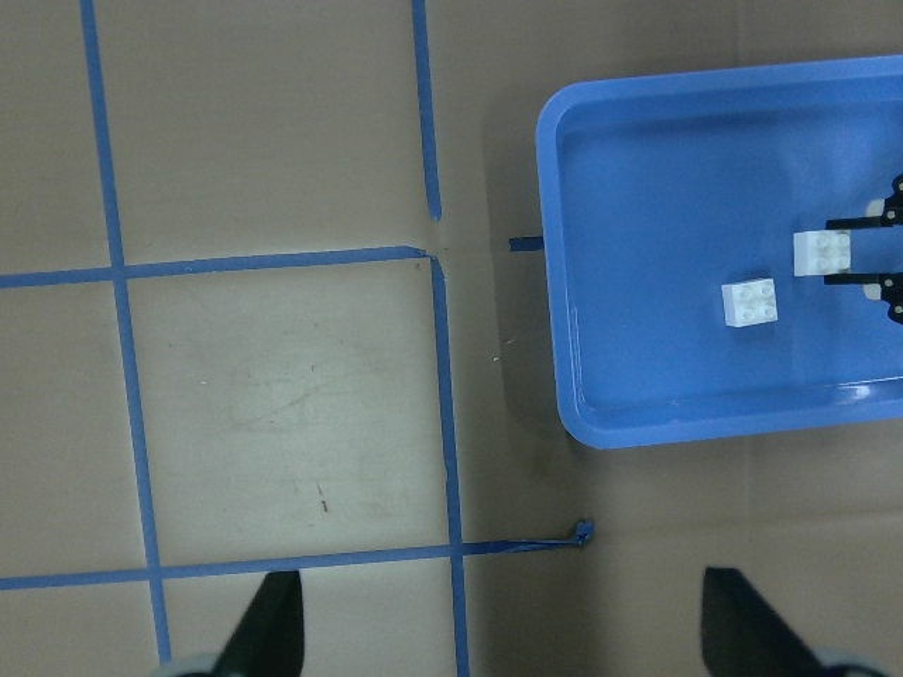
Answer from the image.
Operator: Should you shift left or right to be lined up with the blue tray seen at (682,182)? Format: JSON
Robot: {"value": "right"}
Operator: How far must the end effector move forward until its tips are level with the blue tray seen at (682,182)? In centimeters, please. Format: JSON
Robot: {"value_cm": 35.8}
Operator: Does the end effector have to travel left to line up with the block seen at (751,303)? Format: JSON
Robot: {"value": false}
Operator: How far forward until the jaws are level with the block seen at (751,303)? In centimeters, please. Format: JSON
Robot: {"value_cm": 34.0}
